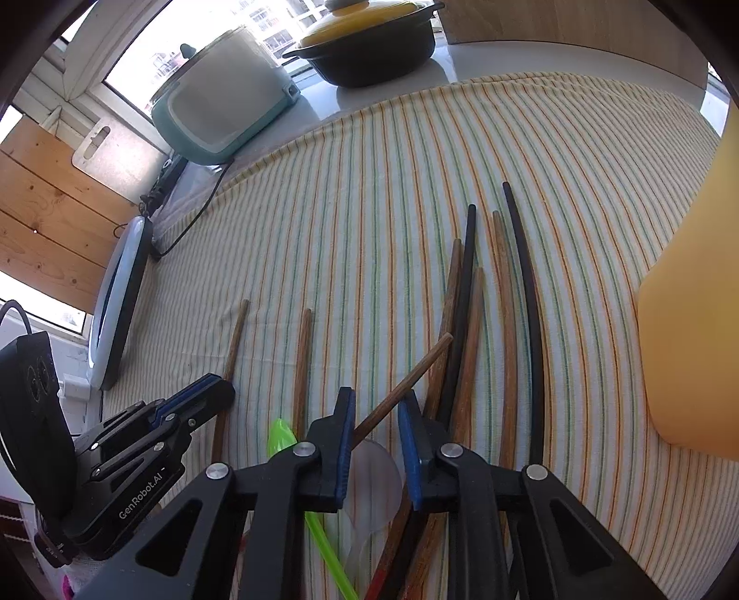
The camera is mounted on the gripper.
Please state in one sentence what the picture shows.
The picture shows a gripper holding a brown stick resembling a chopstick above a striped cloth on which further chopsticks and other utensils are lying.
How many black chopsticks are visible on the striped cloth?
There are two black chopsticks.
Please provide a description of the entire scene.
A surface covered with a striped cloth holds an assortment of chopsticks, a bright green utensil and a translucent spoon-like item, with a dark gripper in the foreground. Behind the cloth, a white and teal appliance and a dark pot with a yellow lid stand near a window. A large yellow-orange object is partly visible at the right edge.
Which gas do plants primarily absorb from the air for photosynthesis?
Carbon dioxide
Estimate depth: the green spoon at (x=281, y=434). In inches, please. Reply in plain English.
Roughly 6 inches from the viewpoint.
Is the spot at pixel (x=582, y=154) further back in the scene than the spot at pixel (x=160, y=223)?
no
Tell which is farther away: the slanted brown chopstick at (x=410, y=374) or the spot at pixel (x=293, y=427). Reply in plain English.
Looks like the spot at pixel (x=293, y=427).
